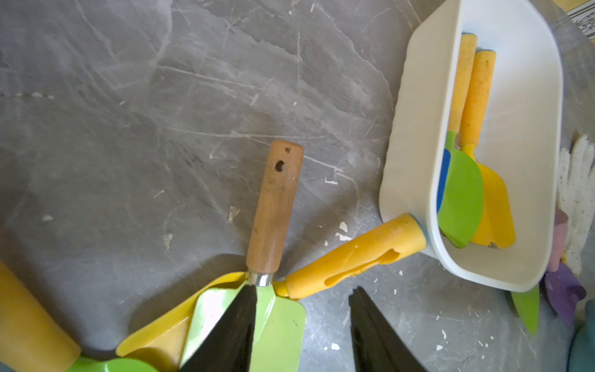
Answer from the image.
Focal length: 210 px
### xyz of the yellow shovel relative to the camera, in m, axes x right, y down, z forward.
(0.038, 0.047, 0.140)

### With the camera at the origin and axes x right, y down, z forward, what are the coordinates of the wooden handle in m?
(-0.014, 0.015, 0.129)

